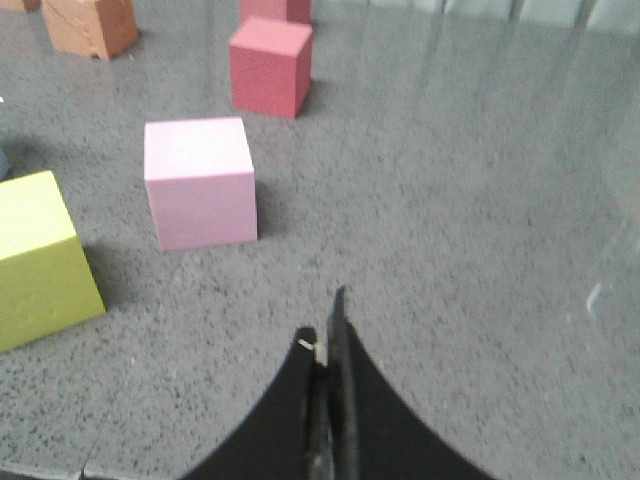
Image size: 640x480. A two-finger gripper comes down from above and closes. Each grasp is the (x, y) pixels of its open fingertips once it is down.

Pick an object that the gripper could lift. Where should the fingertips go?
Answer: [[134, 190], [265, 178]]

